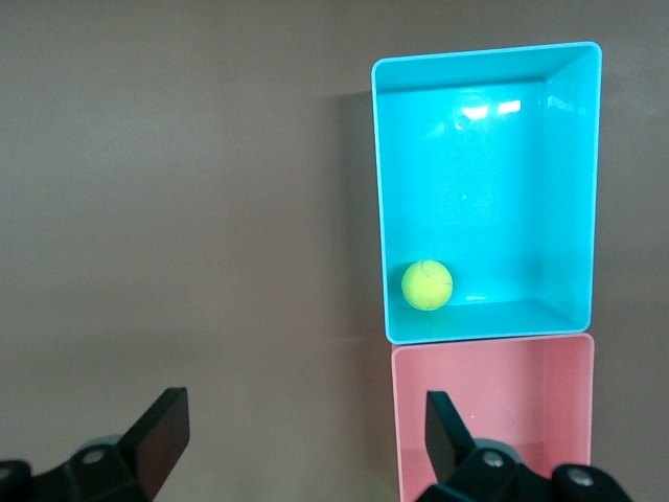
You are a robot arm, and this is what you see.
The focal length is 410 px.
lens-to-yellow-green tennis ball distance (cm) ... 51.1
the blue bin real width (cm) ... 25.3
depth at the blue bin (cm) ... 53.3
